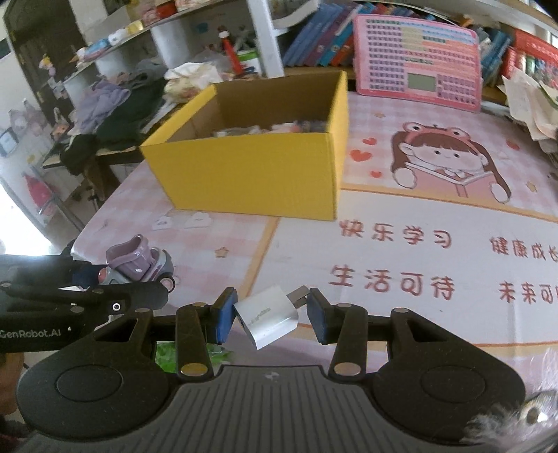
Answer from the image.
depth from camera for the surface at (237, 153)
approximately 0.262 m

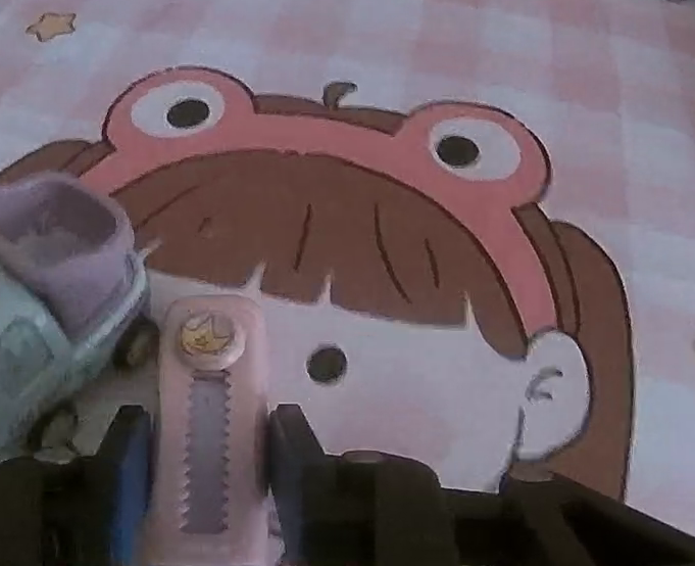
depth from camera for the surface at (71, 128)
approximately 0.231 m

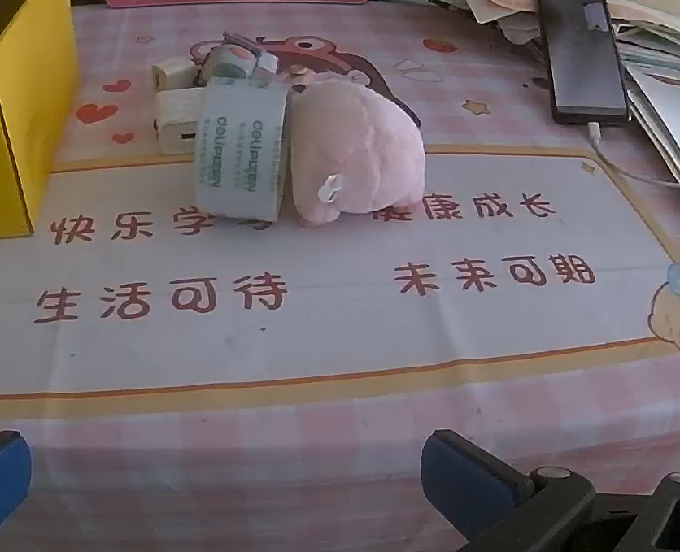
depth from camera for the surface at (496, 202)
approximately 0.412 m

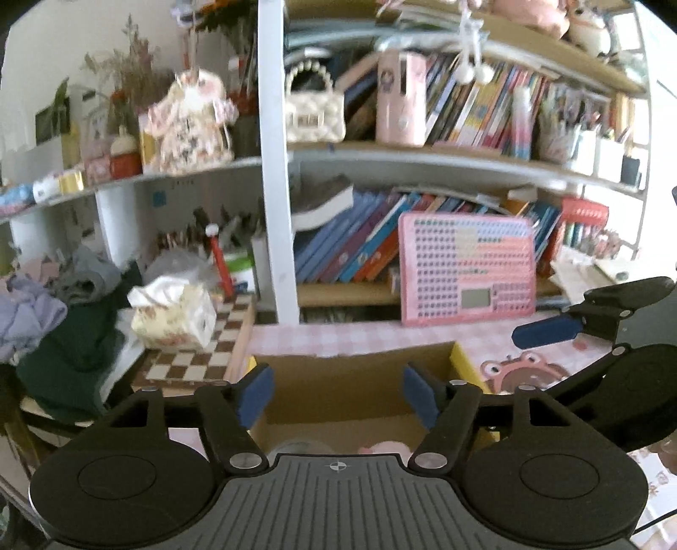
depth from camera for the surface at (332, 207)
approximately 0.558 m

